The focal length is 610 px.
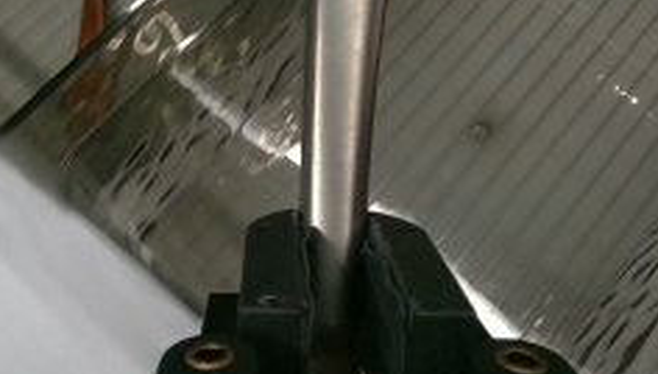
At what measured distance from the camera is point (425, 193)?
0.243 metres

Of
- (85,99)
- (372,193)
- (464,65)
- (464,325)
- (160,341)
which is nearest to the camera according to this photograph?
(464,325)

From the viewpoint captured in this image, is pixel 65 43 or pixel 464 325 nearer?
pixel 464 325

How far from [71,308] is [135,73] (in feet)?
0.306

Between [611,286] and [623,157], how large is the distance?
53 mm

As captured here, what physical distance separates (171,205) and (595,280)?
164mm

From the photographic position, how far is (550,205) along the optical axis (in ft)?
0.805

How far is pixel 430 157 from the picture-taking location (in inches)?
9.76

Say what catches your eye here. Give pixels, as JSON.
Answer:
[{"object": "long silver metal utensil", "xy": [344, 90]}]

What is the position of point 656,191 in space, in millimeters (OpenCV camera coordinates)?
(127, 2, 249)

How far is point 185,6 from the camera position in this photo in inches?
7.56

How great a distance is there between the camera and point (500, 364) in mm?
68

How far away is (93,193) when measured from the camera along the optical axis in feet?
0.752

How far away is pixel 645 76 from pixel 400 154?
0.359ft

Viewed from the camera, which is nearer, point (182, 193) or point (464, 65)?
point (182, 193)

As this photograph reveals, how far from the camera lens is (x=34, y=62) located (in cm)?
25.3

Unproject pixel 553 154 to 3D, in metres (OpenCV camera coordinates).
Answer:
(0.089, -0.013, 0.252)

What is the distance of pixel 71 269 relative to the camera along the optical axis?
0.225 metres
